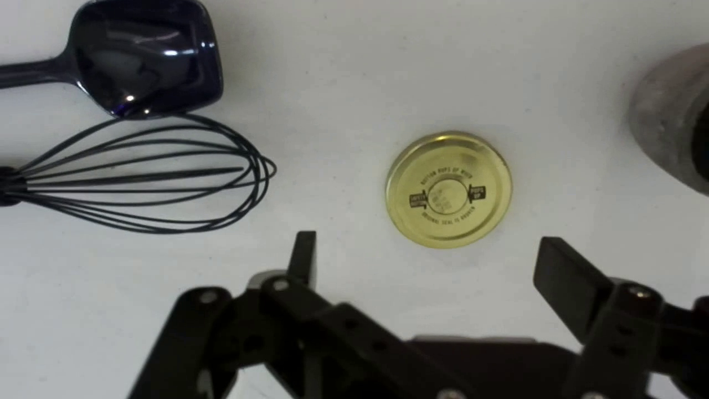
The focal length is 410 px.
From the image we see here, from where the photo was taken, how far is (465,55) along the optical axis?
19.8 centimetres

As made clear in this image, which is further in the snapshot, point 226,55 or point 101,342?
point 101,342

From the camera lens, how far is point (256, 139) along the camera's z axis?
220 millimetres

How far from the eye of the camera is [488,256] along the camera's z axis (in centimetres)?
24.8

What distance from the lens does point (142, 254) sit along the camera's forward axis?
0.25 meters

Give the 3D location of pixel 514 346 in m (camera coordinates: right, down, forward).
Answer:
(0.037, 0.034, 0.095)

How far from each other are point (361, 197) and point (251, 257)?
0.08 meters

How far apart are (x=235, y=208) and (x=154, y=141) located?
0.185 feet

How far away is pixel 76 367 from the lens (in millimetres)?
298

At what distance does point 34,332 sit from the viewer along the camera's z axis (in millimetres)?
284

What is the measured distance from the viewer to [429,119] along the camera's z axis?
212 millimetres

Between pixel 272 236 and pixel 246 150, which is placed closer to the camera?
pixel 246 150

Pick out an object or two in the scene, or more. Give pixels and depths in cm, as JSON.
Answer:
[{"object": "lid", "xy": [448, 190], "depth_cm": 21.8}]

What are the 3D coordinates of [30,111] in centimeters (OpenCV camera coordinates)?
(-17.1, -4.8, 21.4)

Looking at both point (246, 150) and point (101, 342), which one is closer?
point (246, 150)

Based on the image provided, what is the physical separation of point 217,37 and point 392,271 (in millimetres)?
163

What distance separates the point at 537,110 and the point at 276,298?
16.9 centimetres

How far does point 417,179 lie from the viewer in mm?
218
